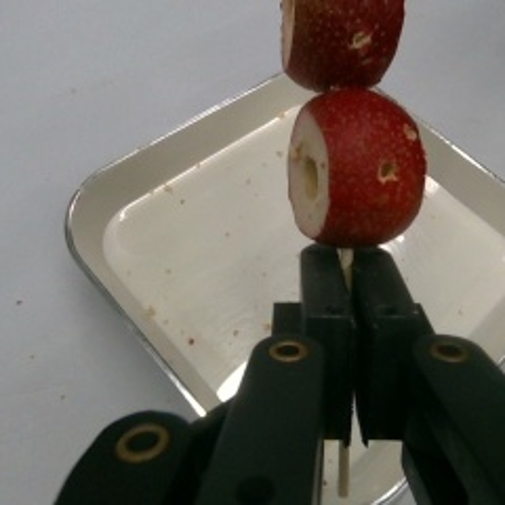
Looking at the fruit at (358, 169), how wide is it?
2.8 cm
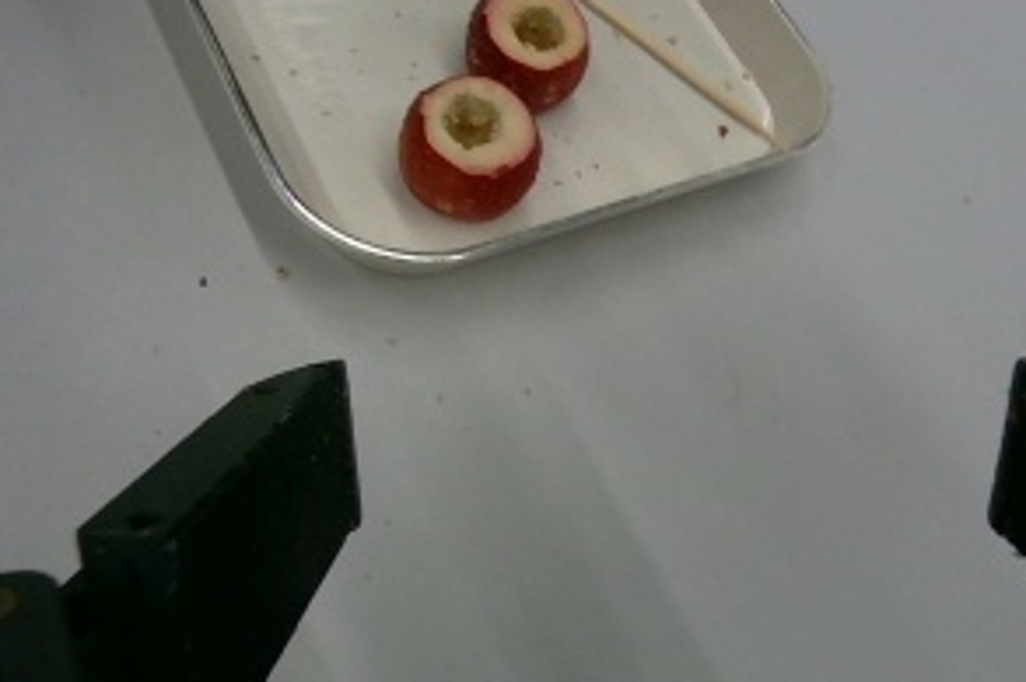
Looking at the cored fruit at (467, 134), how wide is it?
2.9 cm
